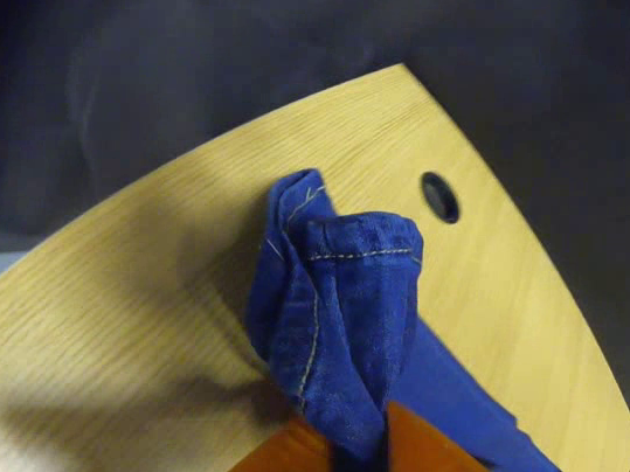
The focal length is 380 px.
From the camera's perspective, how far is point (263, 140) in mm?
252

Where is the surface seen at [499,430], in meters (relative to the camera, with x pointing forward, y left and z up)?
(0.237, -0.144, -0.180)

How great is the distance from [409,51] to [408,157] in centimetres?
21.3

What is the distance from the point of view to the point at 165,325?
0.16 metres

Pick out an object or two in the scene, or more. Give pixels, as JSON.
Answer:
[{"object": "jeans", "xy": [339, 312]}]

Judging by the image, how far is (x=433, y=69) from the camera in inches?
16.91

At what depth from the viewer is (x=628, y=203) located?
1.131 ft

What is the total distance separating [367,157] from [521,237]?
0.27 meters

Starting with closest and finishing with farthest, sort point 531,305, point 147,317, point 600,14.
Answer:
1. point 147,317
2. point 600,14
3. point 531,305

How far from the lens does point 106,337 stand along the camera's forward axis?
14.7 cm

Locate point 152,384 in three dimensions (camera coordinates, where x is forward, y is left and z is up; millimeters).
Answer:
(147, 77, -75)

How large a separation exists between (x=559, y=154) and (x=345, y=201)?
308mm

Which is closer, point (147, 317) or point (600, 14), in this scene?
point (147, 317)

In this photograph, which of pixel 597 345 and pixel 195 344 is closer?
pixel 195 344

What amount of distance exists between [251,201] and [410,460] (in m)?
0.18

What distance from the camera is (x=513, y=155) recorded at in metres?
0.43

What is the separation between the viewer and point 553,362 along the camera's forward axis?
1.169 feet

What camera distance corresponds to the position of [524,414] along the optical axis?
286mm
